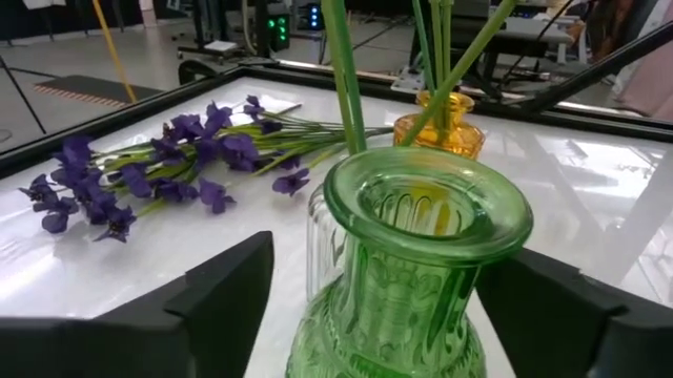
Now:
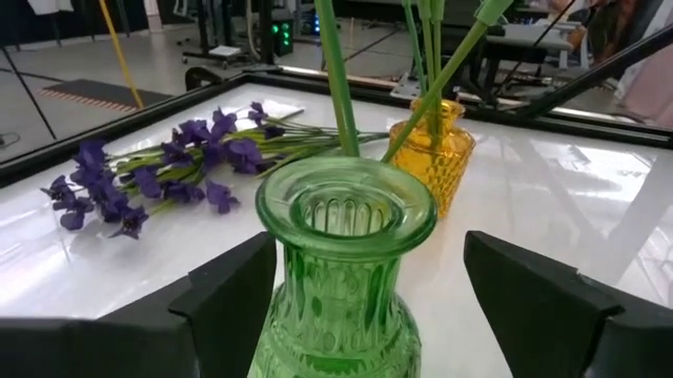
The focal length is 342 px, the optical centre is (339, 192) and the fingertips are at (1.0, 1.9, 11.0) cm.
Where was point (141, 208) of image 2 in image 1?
[128, 209]
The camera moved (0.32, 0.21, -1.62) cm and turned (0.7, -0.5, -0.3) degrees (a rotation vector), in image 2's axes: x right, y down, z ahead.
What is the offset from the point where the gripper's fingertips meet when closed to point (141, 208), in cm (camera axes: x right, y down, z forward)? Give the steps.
Match in image 1: (128, 209)
Lens distortion: small
With the camera's turn undone = (128, 209) rotated by (-0.7, 0.5, 0.3) degrees = (132, 212)
Disparity in x = 132 - 141 = -9 px, too small to triangulate
Estimated depth ~ 25.6 cm
Right of the camera ~ -15.0 cm
Down from the camera ~ 1.2 cm
From the fingertips = (right, down, depth) - fingertips = (-15.0, 1.2, 25.6) - (1.0, 1.9, 11.0) = (-16.0, -0.7, 14.6) cm
Would the fingertips close on that exact spot? no
